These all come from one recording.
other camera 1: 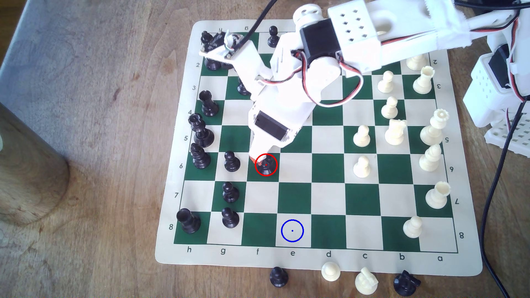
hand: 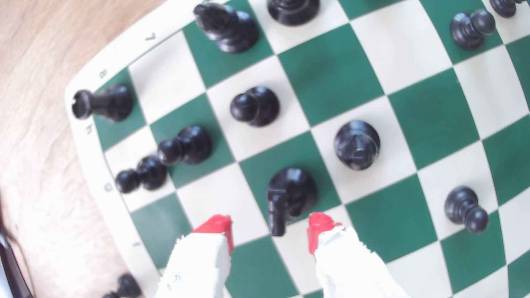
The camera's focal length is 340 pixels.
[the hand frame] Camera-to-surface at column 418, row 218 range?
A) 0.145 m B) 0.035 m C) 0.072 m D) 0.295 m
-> A)
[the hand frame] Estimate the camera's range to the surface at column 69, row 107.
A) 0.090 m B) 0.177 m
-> B)
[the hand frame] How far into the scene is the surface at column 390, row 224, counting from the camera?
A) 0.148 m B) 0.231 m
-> A)
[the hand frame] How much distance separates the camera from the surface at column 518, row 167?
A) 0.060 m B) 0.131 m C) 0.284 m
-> B)
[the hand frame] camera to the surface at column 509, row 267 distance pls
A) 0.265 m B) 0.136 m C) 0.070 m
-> B)
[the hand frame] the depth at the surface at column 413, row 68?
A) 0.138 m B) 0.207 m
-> A)
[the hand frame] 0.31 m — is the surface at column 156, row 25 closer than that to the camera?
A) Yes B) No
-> A)
